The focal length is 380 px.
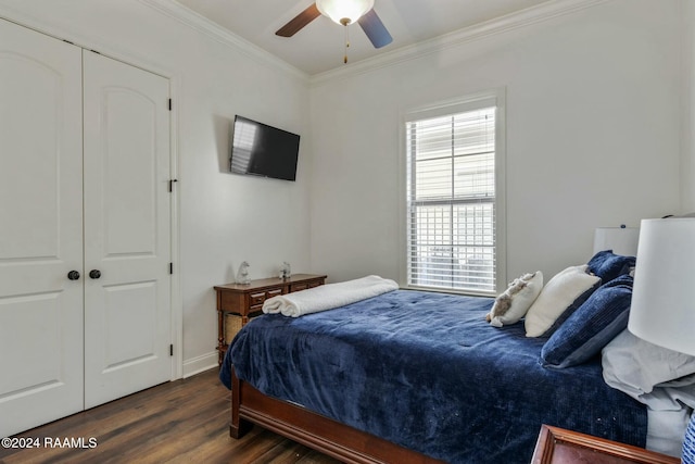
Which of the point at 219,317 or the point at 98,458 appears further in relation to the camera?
the point at 219,317

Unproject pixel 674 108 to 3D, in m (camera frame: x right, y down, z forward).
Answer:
(2.36, -0.89, 2.71)

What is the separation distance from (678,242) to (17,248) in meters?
3.08

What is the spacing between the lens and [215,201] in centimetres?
349

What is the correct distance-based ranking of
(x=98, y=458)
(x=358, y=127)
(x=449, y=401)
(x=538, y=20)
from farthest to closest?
(x=358, y=127)
(x=538, y=20)
(x=98, y=458)
(x=449, y=401)

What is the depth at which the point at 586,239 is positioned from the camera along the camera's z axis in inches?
119

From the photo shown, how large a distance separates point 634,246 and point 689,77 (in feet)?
3.96

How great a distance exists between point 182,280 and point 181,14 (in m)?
2.23

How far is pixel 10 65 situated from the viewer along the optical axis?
2.24 meters

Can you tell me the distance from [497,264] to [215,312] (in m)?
2.63

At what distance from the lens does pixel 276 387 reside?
2.00 meters

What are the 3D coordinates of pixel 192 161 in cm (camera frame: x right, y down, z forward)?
(-135, -62, 329)

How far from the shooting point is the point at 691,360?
1.15 meters

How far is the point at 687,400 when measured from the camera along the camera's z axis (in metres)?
1.17

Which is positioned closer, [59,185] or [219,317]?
[59,185]

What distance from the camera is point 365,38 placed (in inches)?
144

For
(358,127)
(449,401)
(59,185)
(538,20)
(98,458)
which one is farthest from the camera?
(358,127)

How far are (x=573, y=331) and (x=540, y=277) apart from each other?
723 millimetres

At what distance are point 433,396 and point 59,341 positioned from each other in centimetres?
241

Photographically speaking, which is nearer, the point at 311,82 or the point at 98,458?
the point at 98,458

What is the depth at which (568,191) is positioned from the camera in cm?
310

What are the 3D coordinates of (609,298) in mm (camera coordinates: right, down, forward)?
(928, 234, 1331)

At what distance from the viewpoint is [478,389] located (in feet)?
4.71
